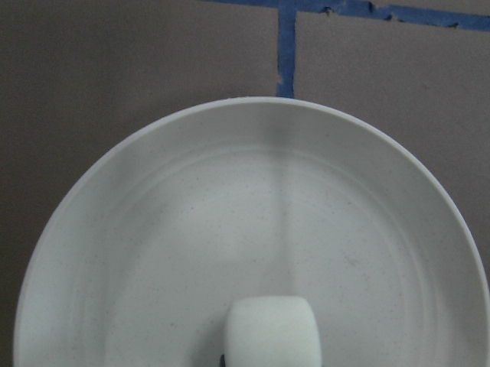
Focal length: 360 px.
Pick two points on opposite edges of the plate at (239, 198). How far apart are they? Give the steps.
Physical size ≈ 18.1 cm
Edge pixels: (44, 232), (468, 232)
Size in the image = 468 - 44 = 424 px
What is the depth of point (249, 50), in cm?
18.5
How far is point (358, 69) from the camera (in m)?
0.190
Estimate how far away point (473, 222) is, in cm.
18.9
